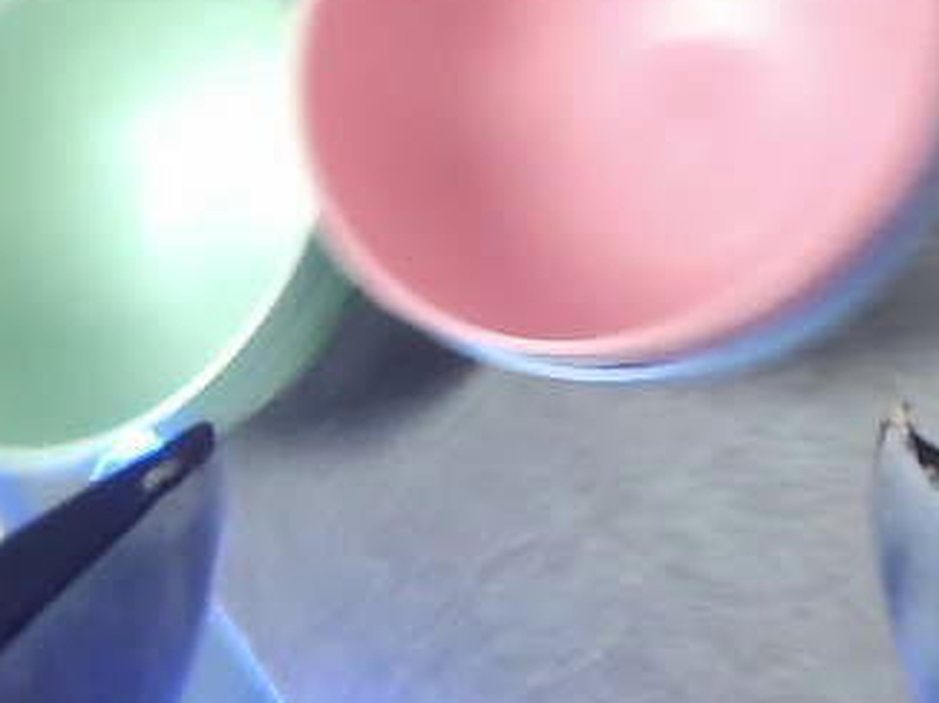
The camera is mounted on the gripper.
If a grasp were aimed at the exact centre of this view, on which side of the gripper would the green bowl at (87, 266) be, left or right? -> left
If the camera had to dodge the red bowl at (638, 21), which way should it dodge, right or left? -> left
If the image were cropped to keep only x < width / 2, would the part of the red bowl at (638, 21) be cut out? -> yes
